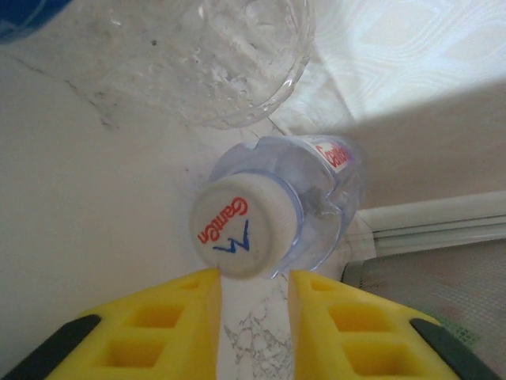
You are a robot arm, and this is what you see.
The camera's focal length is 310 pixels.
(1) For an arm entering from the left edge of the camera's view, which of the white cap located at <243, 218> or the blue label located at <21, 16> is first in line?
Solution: the blue label
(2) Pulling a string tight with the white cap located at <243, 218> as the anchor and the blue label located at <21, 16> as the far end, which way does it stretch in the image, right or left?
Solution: left
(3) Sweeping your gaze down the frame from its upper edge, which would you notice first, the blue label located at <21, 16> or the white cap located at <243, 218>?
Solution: the blue label
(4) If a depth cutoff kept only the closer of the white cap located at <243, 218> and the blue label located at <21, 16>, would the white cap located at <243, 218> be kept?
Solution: no
